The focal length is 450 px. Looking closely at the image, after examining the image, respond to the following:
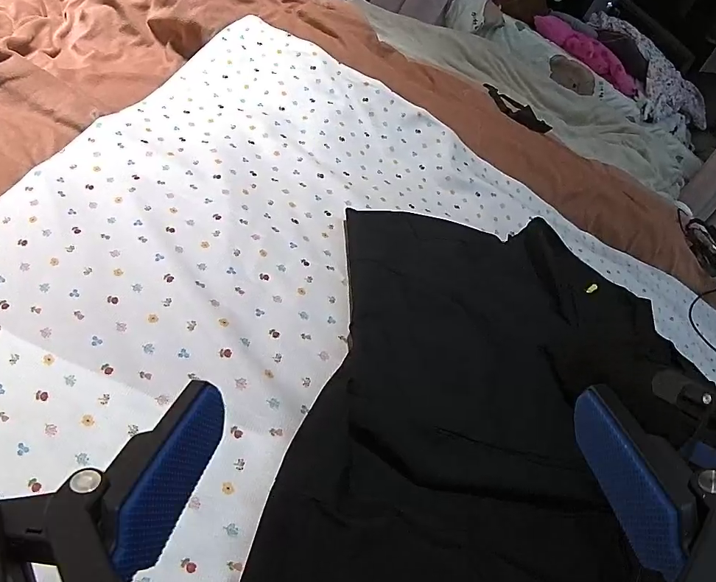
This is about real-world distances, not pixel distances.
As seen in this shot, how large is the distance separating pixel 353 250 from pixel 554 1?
5.870 feet

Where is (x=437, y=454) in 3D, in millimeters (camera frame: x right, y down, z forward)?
(47, 100, 259)

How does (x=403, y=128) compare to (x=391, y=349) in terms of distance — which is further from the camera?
(x=403, y=128)

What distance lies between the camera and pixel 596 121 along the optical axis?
3.172ft

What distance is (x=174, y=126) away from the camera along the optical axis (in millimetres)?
403

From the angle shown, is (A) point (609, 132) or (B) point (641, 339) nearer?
(B) point (641, 339)

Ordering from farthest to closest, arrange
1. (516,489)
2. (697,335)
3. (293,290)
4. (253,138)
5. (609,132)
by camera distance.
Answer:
(609,132)
(697,335)
(253,138)
(293,290)
(516,489)

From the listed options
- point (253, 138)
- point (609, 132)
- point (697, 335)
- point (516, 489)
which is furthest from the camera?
point (609, 132)

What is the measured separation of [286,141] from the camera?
46.0 centimetres

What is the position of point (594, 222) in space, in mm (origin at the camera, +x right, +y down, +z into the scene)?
(368, -103, 633)

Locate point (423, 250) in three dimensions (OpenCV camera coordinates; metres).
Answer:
(0.060, -0.037, 0.411)

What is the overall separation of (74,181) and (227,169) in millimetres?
141

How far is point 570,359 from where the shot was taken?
14.87 inches

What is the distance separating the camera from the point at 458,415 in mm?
285

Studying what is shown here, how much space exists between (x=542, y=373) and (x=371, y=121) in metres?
0.361

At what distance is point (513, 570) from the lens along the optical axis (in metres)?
0.219

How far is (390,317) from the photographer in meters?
0.328

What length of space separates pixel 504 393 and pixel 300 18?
0.569 meters

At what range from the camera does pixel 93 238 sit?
27.6 centimetres

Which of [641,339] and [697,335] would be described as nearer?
[641,339]

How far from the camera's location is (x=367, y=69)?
21.70 inches

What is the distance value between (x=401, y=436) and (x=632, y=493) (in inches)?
7.57

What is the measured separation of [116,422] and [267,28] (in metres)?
0.517
